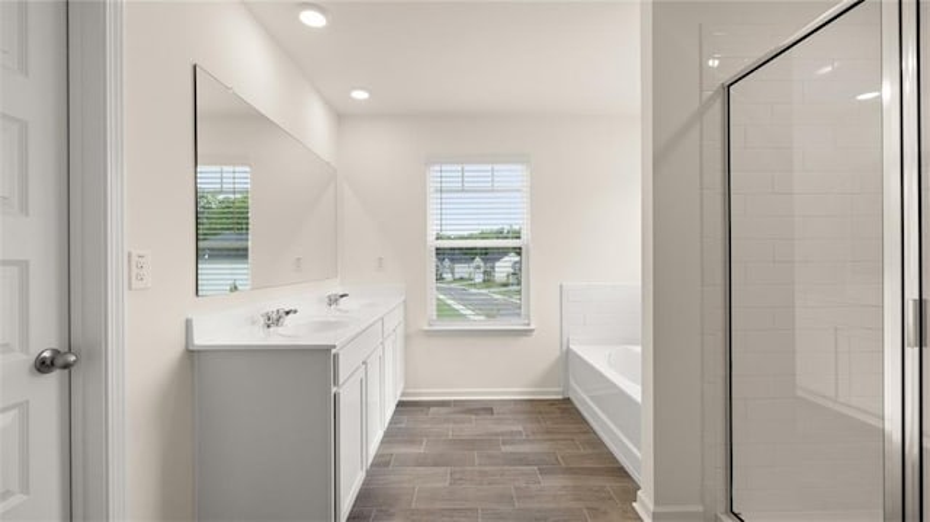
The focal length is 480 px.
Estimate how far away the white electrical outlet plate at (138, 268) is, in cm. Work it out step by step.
Edge pixels: (138, 250), (138, 290)
Physical size ~ 13.5 cm
Size in the image = 290 - 250 = 40 px
Distance = focal length * physical size / size in the image = 480 * 13.5 / 40 = 162.0 cm
